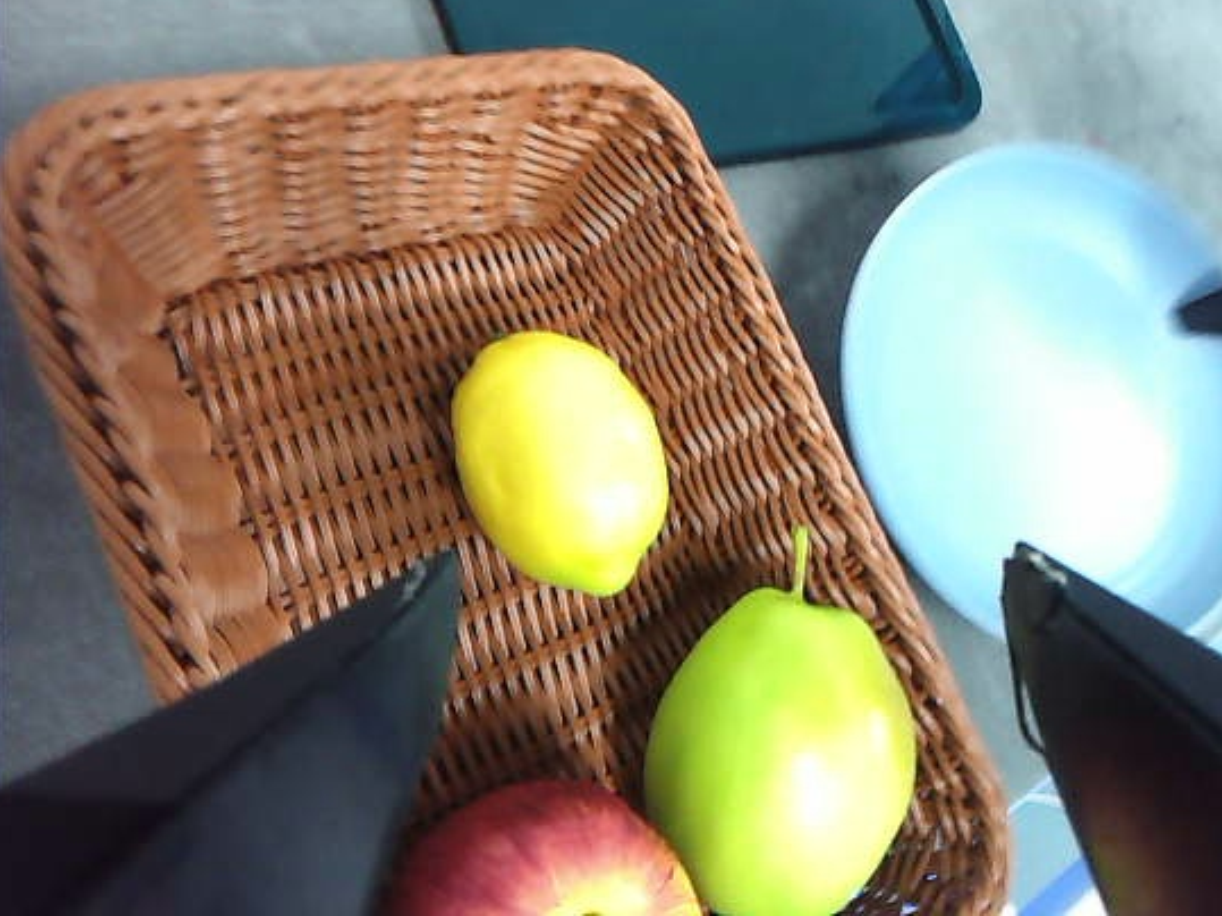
> For a viewer looking at a mirror reflection of this photo, which item sits on the left-hand side, the red-yellow apple at <552, 862> or the large green pear at <783, 749>?
The large green pear.
> If you numbered the yellow lemon at <561, 461> and the large green pear at <783, 749> from right to left, which would get number 1: the yellow lemon at <561, 461> or the large green pear at <783, 749>?
The large green pear.
> After spinning the image half a turn, is the plate at <1037, 395> on the left-hand side?
Yes.
